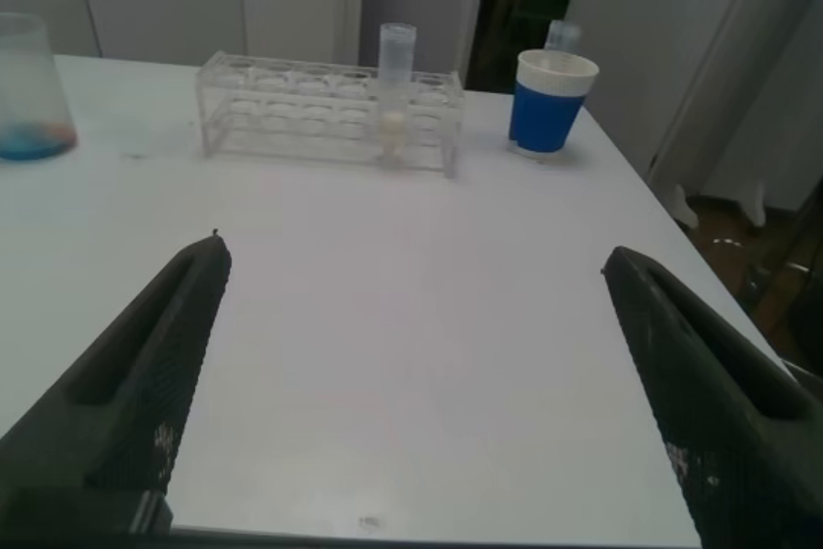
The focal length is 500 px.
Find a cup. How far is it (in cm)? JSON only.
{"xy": [557, 73], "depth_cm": 45.4}
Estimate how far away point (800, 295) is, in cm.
133.1
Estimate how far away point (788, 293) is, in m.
1.45
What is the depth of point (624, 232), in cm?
42.1
